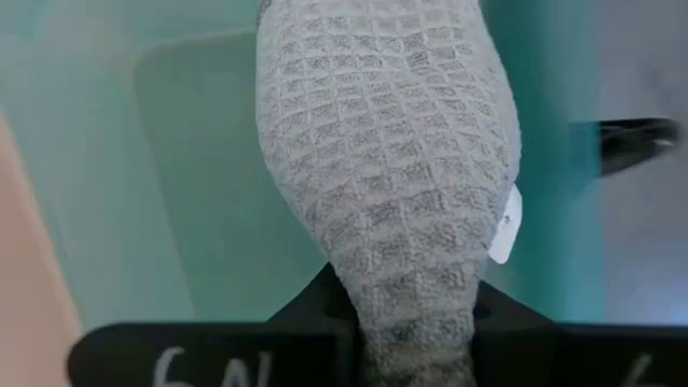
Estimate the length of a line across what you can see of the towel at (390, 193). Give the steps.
Actual size ≈ 5.4 cm
Edge pixels: (282, 193), (509, 193)
Size in the image = 509 - 282 = 227 px
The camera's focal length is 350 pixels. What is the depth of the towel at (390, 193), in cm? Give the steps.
Distance = focal length * actual size / size in the image = 350 * 5.4 / 227 = 8.3 cm
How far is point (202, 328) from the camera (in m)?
0.036
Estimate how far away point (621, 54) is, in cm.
17.9
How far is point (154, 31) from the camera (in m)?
0.158
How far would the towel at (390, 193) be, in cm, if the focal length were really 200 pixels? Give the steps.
Distance = focal length * actual size / size in the image = 200 * 5.4 / 227 = 4.8 cm
